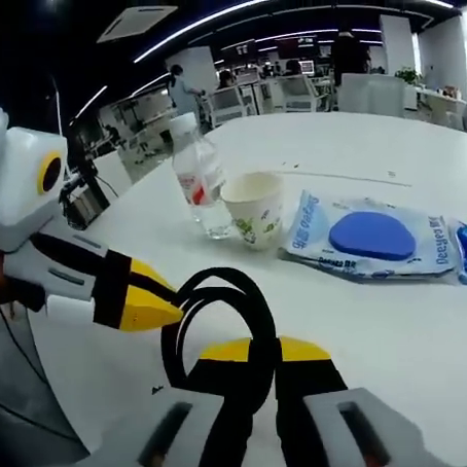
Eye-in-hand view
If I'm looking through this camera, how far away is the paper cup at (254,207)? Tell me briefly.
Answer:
The paper cup at (254,207) is at a depth of 22.7 centimetres.
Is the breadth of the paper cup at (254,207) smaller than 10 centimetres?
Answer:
Yes
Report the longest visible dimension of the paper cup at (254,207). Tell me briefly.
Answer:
The estimate for the length of the paper cup at (254,207) is 9.3 centimetres.
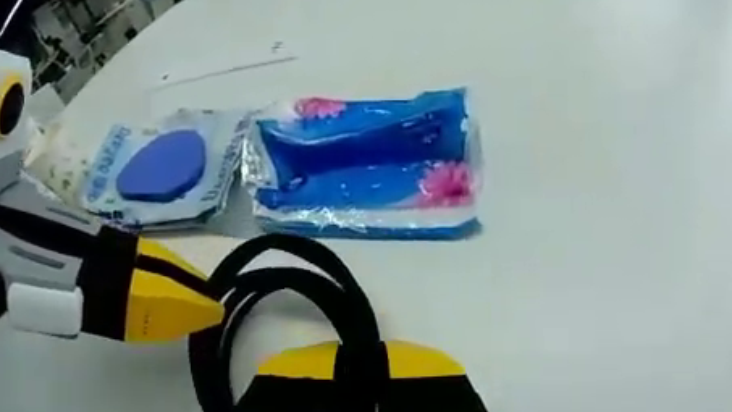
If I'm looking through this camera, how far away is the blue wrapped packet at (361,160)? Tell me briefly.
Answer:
The blue wrapped packet at (361,160) is at a depth of 19.6 centimetres.
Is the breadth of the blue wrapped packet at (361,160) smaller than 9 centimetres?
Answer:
No
